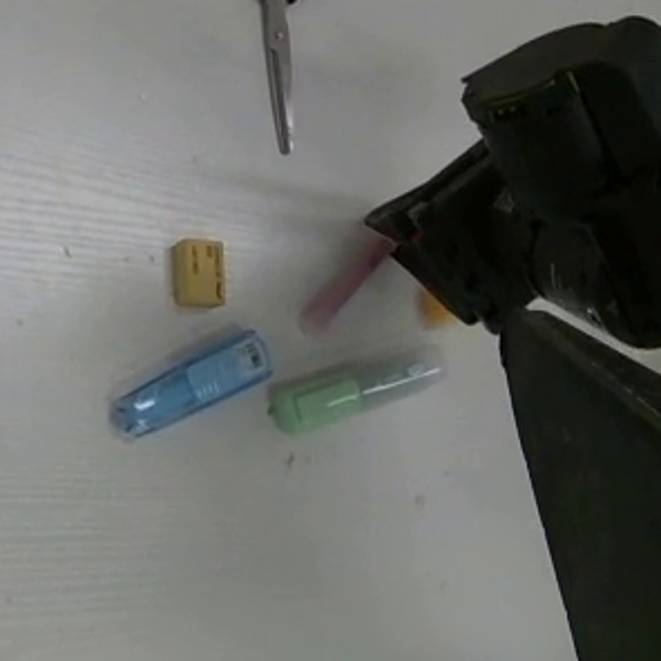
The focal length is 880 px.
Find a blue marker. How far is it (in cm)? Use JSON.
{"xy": [233, 365], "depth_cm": 42.5}
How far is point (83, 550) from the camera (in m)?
0.375
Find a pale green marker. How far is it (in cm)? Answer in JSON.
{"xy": [311, 403], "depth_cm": 44.4}
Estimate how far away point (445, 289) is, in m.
0.437
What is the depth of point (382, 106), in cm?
54.7
